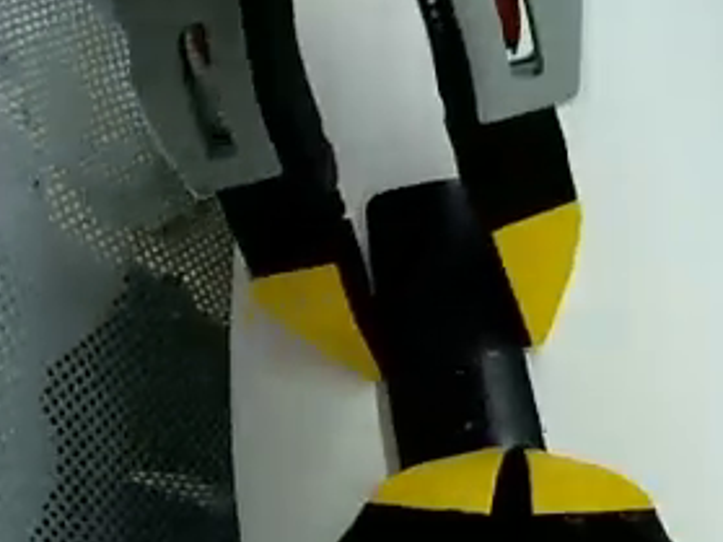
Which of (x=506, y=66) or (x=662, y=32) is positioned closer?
(x=506, y=66)

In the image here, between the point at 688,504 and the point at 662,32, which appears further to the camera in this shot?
the point at 662,32

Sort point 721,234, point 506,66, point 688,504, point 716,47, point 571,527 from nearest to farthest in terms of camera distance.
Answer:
1. point 571,527
2. point 506,66
3. point 688,504
4. point 721,234
5. point 716,47

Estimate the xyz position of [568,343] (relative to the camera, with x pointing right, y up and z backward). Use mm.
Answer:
(60, -23, -153)

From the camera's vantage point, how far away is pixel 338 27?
0.23m

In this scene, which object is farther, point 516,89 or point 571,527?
point 516,89

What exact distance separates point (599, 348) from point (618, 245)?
35 millimetres

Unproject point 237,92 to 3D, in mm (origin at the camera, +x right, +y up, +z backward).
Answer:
(-27, 36, -109)

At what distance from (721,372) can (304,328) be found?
0.12 meters

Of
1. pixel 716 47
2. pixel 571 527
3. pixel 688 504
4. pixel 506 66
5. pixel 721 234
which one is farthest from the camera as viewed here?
pixel 716 47

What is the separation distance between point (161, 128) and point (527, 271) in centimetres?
9.4

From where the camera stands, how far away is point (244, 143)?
0.382ft

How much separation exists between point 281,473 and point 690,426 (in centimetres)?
12.2

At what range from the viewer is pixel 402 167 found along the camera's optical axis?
0.626ft

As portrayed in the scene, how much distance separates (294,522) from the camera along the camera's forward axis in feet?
0.51

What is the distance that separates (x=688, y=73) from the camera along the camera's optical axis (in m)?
0.17

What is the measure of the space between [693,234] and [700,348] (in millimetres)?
39

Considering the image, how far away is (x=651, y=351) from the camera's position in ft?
0.47

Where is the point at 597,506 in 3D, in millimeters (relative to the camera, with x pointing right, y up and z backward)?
(37, -42, -81)

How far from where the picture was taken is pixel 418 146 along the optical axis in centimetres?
19.3

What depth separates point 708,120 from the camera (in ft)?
0.54

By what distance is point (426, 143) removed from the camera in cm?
19.2

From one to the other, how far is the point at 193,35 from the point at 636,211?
0.464 ft
